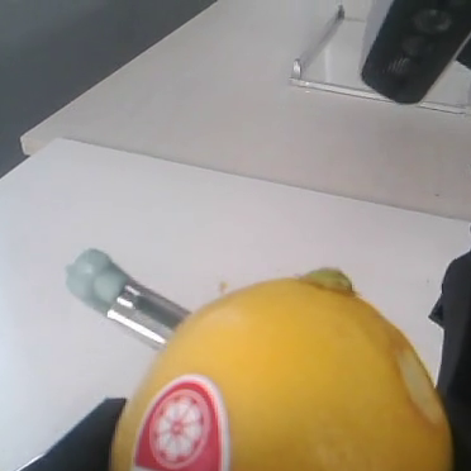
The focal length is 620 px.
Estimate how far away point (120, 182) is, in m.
0.59
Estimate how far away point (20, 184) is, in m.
0.59
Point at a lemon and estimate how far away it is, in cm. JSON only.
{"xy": [288, 443], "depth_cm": 8.4}
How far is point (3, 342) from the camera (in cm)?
41.3
